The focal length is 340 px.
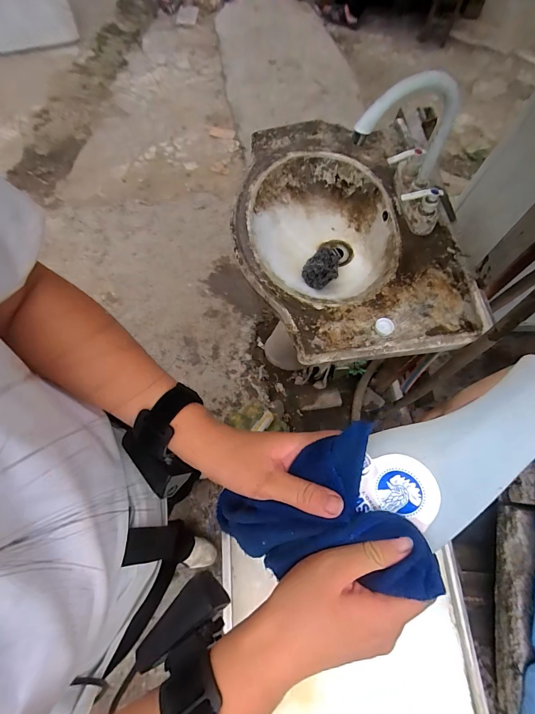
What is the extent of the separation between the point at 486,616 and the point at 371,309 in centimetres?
117.2

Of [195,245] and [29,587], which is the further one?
[195,245]

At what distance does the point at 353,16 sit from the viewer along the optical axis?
2043 millimetres

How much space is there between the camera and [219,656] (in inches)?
8.61

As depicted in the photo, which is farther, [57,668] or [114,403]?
[114,403]

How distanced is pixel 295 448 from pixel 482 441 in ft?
0.425

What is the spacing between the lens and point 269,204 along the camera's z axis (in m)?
0.804

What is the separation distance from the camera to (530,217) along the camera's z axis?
545mm

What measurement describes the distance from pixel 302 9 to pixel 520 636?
3.144 meters

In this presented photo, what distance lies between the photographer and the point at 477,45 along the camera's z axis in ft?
6.386

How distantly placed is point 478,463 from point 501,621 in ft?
4.153

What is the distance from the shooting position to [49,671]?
21.2 cm

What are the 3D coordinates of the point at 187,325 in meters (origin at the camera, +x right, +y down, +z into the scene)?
(-0.332, -0.132, 1.431)

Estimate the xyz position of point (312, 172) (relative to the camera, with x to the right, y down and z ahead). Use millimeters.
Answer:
(105, -436, 811)

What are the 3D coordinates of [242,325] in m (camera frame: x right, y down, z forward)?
(-0.106, -0.135, 1.483)

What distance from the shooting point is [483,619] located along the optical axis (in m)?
1.118

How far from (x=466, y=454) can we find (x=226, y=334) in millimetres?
1300

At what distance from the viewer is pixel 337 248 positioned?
0.825 metres

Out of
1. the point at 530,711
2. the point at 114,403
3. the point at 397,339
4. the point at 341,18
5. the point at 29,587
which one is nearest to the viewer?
the point at 29,587

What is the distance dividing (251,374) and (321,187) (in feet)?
2.490

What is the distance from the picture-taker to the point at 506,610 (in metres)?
1.044

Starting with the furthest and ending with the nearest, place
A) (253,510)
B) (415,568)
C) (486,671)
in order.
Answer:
(486,671), (253,510), (415,568)

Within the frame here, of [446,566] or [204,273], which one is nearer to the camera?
[446,566]
